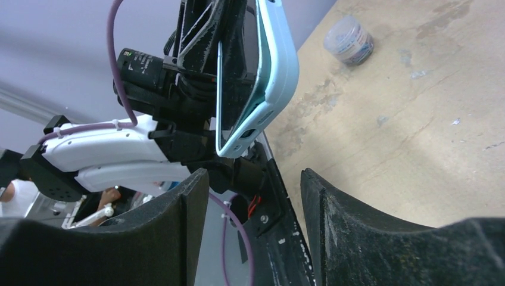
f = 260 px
Q: Sighting down the gripper, is the light blue case at 283,59 within 4 cm of that line? Reply YES or NO.
A: NO
Q: What distance lies between the plastic jar at 348,40 and the tips of the gripper?
A: 31.8 cm
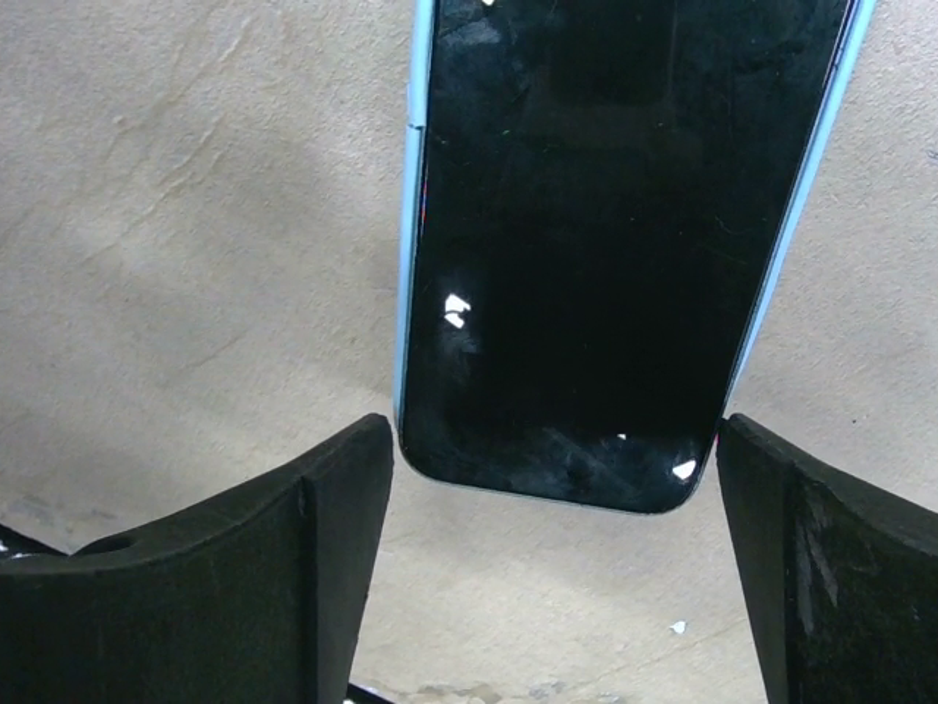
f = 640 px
Q: What distance lies between the bare phone at 620,121 and the tips of the gripper?
A: 7.0 cm
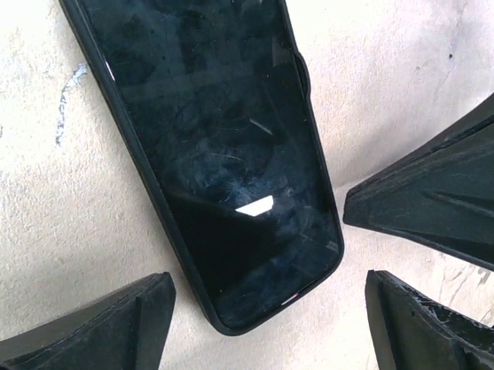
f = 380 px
Q: What distance lies between the glossy black case at 152,185 and the tips of the gripper?
A: 5.6 cm
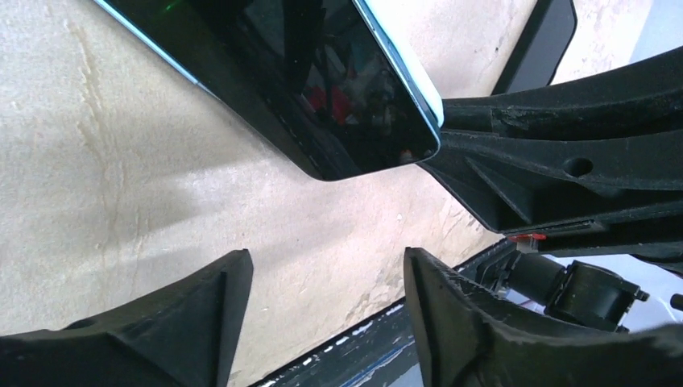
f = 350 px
Q: What distance lies between the bare phone at 330,66 and the tips of the gripper?
A: 7.6 cm
